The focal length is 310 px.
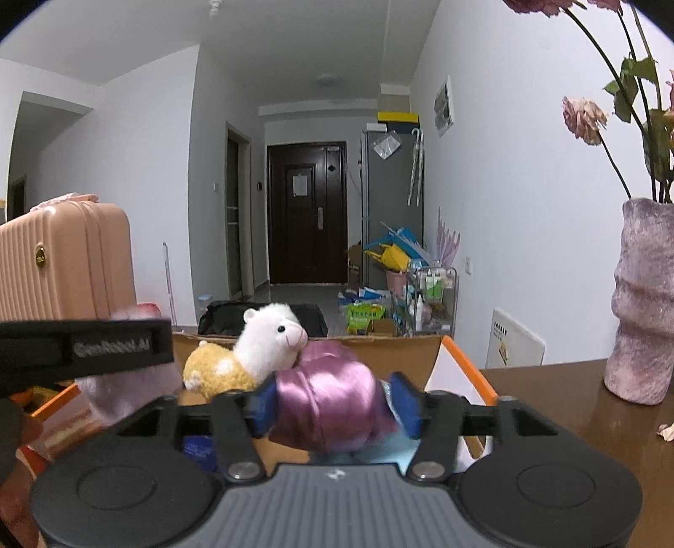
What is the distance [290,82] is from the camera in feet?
10.038

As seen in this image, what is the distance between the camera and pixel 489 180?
47.48 inches

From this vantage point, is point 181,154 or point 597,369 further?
point 181,154

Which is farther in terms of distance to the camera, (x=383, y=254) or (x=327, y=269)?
(x=327, y=269)

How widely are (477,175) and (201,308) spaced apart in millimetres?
2397

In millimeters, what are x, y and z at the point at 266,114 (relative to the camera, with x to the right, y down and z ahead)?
(-1004, -2653, 3745)

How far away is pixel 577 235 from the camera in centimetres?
63.8

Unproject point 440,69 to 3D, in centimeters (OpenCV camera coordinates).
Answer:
(70.5, -160.9, 161.9)

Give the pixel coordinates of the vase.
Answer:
[642, 299]

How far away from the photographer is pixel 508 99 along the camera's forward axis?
881 mm

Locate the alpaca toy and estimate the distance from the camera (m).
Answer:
(269, 337), 0.265 m

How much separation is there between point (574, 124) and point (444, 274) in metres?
1.486

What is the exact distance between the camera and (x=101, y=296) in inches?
11.82

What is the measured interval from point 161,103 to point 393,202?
2.305 meters

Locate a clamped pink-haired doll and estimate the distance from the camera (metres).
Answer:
[332, 409], 0.113 metres

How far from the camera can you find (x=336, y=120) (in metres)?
3.943

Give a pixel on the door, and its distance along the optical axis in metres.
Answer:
(307, 210), 4.390 metres

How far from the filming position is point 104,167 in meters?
2.169

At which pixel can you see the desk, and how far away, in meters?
(590, 404), 0.258 meters

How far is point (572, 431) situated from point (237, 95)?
3.968 meters

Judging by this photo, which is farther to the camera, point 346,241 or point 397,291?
point 346,241

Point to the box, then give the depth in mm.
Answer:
(458,358), 258 mm

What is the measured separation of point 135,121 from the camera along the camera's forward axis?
2058mm
